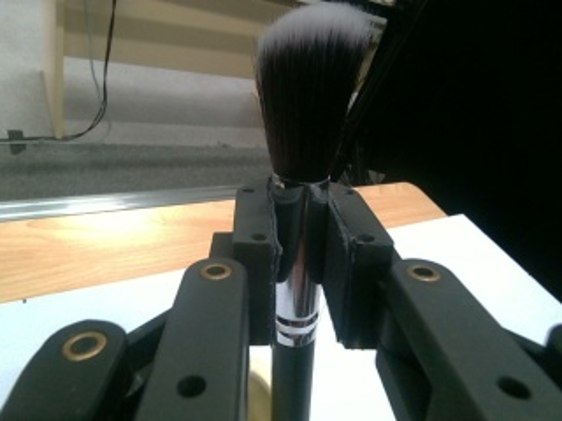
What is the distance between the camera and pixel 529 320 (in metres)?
0.477

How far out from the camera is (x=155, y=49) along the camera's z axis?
55.86 inches

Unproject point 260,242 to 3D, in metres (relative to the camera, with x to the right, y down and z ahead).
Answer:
(-0.004, 0.007, 0.079)

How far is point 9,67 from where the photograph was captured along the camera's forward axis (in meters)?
1.710

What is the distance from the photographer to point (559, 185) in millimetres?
1003

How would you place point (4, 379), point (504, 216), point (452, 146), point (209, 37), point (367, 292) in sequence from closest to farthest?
1. point (367, 292)
2. point (4, 379)
3. point (504, 216)
4. point (452, 146)
5. point (209, 37)

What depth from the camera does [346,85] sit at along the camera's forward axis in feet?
0.285

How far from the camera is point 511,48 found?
1.043 m

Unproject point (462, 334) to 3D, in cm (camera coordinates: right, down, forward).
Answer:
(2.7, 1.9, 5.9)

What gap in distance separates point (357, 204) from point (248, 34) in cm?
163.0

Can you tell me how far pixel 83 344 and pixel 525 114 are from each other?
1222mm

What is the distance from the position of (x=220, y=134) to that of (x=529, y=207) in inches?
53.27

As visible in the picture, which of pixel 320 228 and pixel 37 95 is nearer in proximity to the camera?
pixel 320 228

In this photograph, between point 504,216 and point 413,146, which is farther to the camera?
point 413,146

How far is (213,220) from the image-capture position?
443 millimetres

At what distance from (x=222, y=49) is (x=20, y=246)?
1.407 metres

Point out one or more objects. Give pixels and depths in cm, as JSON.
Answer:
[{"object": "ferrule", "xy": [297, 264], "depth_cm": 9.7}]

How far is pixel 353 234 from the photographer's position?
8.2 cm
